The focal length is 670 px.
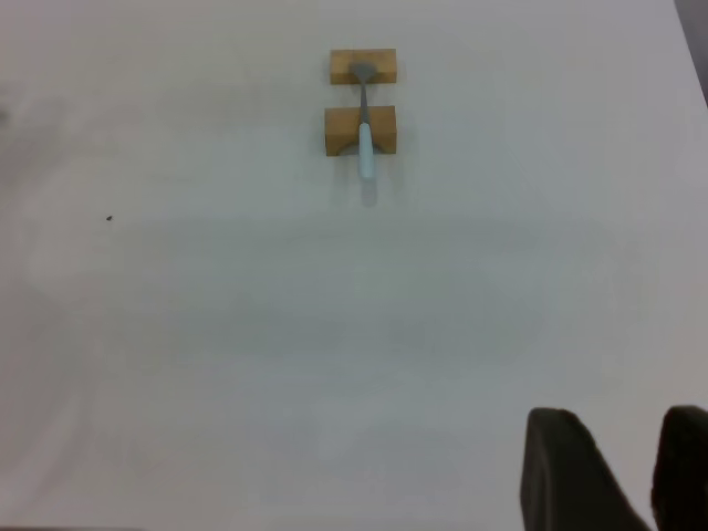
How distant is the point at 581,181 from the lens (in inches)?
22.55

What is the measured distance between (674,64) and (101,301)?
554 millimetres

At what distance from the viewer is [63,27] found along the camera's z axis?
0.67 meters

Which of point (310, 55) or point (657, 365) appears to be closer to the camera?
point (657, 365)

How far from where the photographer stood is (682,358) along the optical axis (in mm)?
493

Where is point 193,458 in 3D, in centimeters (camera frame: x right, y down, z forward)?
(-10.6, 12.8, 46.2)

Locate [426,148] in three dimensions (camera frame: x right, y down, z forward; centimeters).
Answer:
(6.8, -10.8, 59.2)

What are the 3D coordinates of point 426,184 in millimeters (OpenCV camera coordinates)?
(66, -75, 573)

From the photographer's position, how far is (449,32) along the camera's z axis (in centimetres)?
66.3

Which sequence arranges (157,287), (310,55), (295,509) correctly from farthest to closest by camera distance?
(310,55)
(157,287)
(295,509)

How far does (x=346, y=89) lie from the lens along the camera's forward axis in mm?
628

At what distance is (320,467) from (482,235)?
226 mm

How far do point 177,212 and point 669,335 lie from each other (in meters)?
0.40

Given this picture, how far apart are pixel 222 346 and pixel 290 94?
0.839ft

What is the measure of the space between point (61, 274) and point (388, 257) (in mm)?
259

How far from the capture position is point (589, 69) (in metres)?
0.64

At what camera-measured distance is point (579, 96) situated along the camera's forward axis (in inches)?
24.38

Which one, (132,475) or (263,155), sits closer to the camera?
(132,475)

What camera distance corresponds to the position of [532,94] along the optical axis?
62.1 centimetres

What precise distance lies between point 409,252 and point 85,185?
0.28m

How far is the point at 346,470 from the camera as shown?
45.7 centimetres

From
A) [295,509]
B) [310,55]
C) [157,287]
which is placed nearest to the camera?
[295,509]

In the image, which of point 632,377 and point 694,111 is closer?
point 632,377
